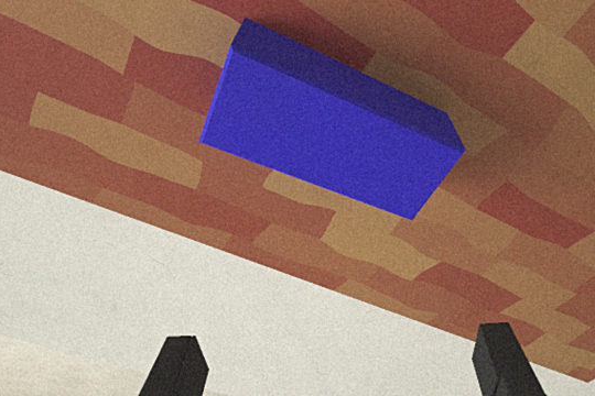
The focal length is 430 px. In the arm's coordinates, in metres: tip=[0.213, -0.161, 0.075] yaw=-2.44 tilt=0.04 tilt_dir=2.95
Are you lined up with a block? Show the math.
Block: at (328, 123)
Going straight down, the gripper lands at: (333, 168)
Offset right in the picture ≈ 0.000 m
Offset up in the picture ≈ 0.039 m
Picture right, in the arm's axes = (cos(yaw), sin(yaw)) = (cos(-2.44), sin(-2.44)) = (-0.764, -0.645)
Picture up, in the arm's axes = (-sin(yaw), cos(yaw)) = (0.645, -0.764)
Move = offset right × picture right + offset up × picture up = 0.000 × (-0.764, -0.645) + 0.039 × (0.645, -0.764) = (0.025, -0.030) m
New position = tip + move = (0.213, -0.161) + (0.025, -0.030) = (0.238, -0.191) m
Length of the move = √(0.025² + (-0.030)²) = 0.039 m
Lined up (within 0.02 m)? 0.039 ≥ 0.02, so no
